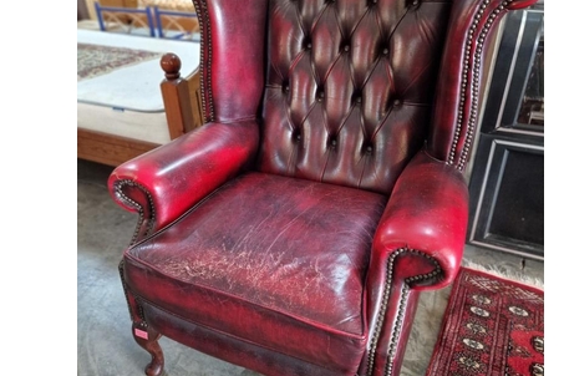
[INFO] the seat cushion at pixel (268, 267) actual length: 51.1 cm
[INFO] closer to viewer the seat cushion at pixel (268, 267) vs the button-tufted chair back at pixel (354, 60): The seat cushion
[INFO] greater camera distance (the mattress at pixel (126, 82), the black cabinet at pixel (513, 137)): The mattress
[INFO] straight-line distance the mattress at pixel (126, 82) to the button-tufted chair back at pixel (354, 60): 113.1 cm
